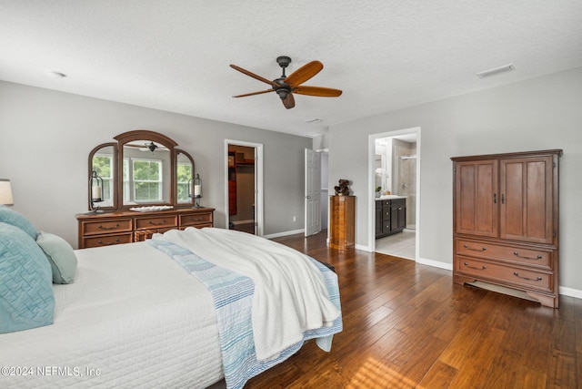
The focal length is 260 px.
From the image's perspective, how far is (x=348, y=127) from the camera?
5145mm

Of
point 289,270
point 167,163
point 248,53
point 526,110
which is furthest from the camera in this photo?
point 167,163

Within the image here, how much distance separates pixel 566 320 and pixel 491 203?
124 centimetres

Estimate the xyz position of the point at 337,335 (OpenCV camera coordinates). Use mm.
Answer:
(388, 1168, 2115)

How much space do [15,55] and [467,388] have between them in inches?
185

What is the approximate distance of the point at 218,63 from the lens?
2.71 m

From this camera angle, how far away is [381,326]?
225cm

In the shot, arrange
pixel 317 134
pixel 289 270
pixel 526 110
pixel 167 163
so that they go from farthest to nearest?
pixel 317 134
pixel 167 163
pixel 526 110
pixel 289 270

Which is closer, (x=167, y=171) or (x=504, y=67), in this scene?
(x=504, y=67)

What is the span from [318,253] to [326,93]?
2905 millimetres

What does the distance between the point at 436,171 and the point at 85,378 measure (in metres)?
4.34

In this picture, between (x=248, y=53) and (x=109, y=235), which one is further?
(x=109, y=235)

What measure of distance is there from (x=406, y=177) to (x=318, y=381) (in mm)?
6771

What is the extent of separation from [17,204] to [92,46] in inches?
95.8

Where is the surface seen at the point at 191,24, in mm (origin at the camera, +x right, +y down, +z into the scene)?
(-809, -1381, 2072)

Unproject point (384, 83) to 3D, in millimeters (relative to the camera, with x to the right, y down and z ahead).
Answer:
(1178, -1402, 3225)

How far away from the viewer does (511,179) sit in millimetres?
2838

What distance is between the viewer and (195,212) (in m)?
4.25

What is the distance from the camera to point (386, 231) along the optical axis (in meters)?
6.00

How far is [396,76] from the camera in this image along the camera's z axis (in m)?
3.00

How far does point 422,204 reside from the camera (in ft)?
13.3

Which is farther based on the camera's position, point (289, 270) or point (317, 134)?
point (317, 134)

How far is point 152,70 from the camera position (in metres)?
2.88
